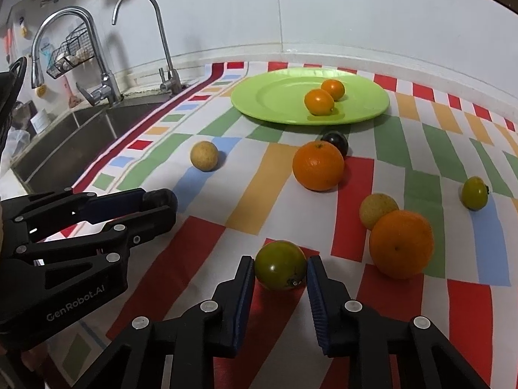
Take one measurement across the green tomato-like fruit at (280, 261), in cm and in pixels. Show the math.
Actual span ≈ 2.5 cm
Opposite edges: (280, 240), (280, 289)
Apparent span = 289 − 240 = 49 px
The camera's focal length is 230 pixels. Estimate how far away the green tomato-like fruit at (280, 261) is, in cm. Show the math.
Depth = focal length × actual span ÷ apparent span = 230 × 2.5 ÷ 49 = 11.7 cm
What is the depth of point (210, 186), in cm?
19.6
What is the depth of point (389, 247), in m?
0.114
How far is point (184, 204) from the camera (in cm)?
18.3
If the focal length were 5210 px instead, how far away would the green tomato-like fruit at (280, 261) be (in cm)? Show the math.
Depth = focal length × actual span ÷ apparent span = 5210 × 2.5 ÷ 49 = 265.8 cm
